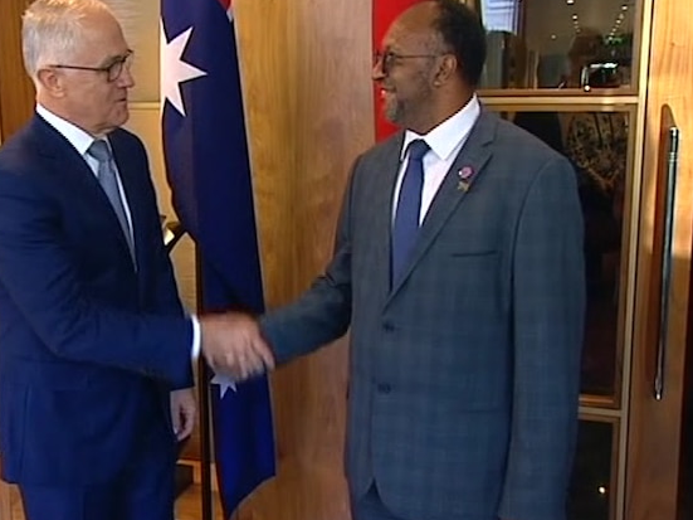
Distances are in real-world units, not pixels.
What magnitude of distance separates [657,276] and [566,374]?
2.52 ft

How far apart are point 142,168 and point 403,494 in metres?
0.87

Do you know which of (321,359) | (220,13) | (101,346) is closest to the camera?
(101,346)

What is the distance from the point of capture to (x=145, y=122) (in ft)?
9.36

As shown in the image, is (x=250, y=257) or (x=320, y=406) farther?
(x=320, y=406)

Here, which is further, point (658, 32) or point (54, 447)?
point (658, 32)

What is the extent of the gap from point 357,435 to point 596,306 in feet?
3.20

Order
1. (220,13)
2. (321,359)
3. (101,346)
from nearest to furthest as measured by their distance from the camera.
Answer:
(101,346) → (220,13) → (321,359)

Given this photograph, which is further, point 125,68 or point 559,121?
point 559,121

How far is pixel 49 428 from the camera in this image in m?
1.72

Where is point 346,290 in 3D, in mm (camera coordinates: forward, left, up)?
(1893, 1, -63)

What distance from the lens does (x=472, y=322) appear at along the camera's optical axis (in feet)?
5.14

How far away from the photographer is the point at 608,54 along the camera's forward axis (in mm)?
2280

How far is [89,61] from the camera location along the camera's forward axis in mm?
1680

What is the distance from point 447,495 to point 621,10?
4.28ft

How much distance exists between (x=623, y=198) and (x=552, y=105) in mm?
297

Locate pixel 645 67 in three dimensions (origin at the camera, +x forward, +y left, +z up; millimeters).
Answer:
(2222, -717, 463)

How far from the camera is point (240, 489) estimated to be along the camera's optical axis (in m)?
2.34

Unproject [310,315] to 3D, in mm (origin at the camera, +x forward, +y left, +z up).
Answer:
(1888, 77, -116)

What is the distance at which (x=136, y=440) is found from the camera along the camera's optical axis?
5.99 ft

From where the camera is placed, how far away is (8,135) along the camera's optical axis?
255 centimetres

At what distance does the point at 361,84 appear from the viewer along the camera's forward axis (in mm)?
2407

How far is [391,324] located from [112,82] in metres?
0.71
